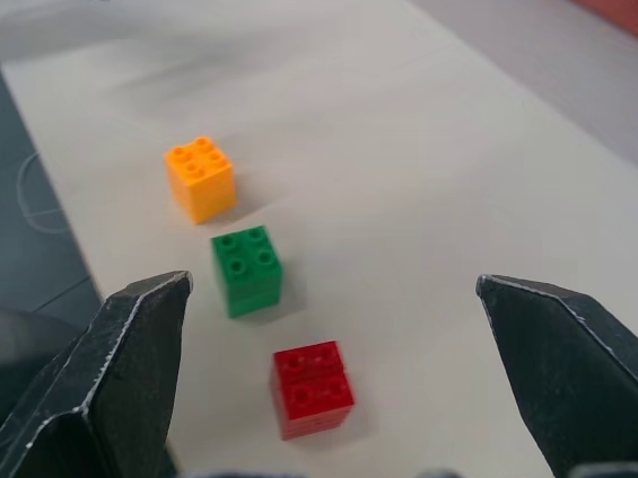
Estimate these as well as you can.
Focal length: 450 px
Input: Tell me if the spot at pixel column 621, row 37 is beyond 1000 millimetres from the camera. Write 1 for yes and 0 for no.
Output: 0
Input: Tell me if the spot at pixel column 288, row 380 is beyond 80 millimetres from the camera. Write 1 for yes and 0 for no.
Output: 1
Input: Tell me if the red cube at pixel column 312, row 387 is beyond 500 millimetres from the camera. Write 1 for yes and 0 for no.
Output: 0
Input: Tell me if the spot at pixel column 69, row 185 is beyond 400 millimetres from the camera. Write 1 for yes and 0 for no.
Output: 0
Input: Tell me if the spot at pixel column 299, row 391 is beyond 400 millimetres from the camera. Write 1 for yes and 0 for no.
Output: 0
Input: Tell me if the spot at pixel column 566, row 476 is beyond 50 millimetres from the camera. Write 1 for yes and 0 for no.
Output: 1
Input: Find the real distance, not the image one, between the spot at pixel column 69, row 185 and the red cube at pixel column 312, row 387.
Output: 207 millimetres.
